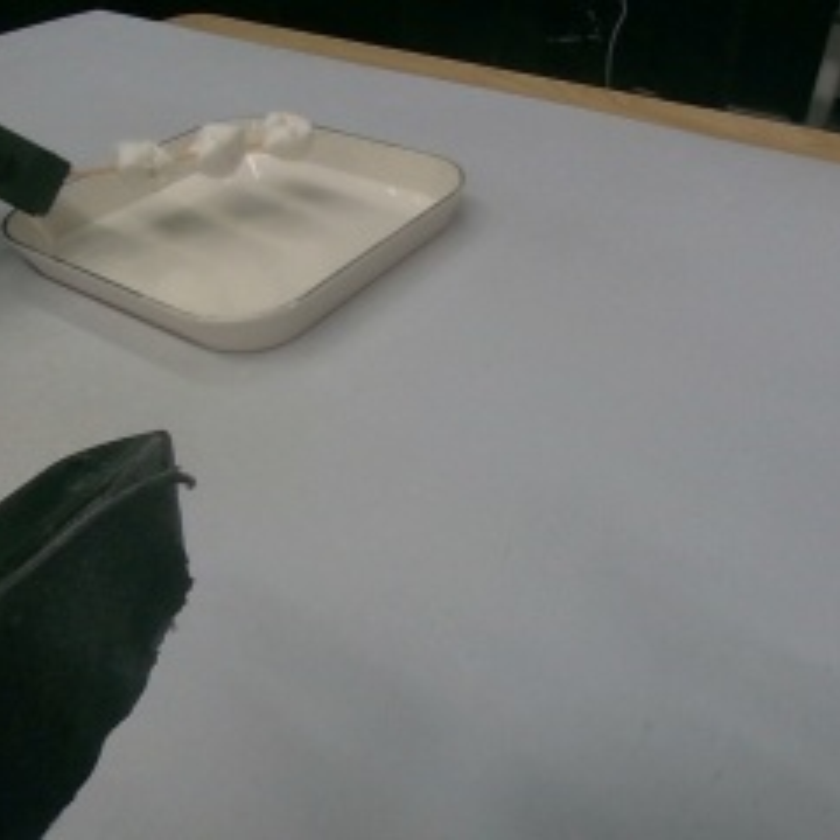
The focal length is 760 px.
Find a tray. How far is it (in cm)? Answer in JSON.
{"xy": [232, 253], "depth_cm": 31.5}
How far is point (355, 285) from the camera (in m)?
0.28
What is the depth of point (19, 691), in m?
0.06
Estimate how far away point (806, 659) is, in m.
0.18
